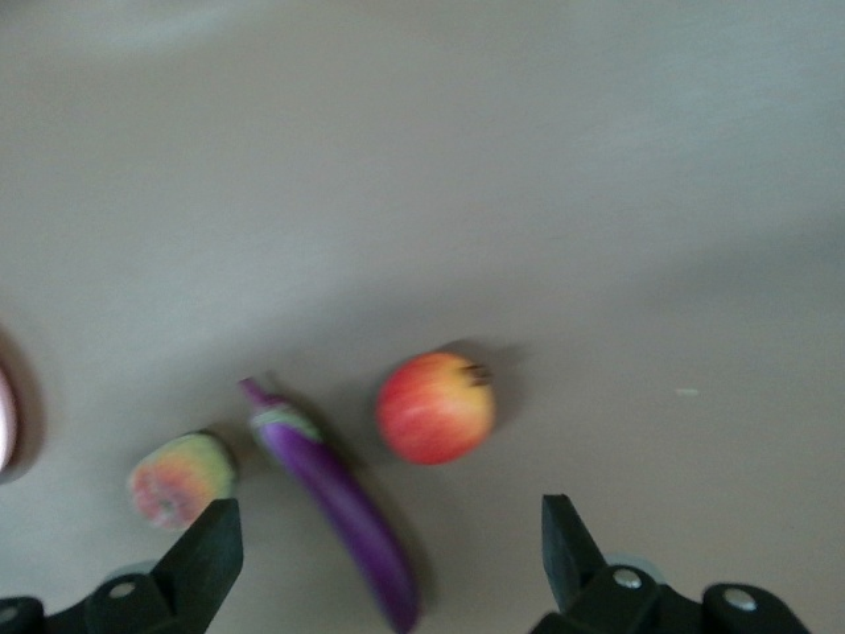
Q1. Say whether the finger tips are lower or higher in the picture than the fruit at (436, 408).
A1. lower

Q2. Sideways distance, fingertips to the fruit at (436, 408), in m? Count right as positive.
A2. +0.019

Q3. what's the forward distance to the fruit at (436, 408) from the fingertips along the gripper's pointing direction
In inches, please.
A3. 6.7

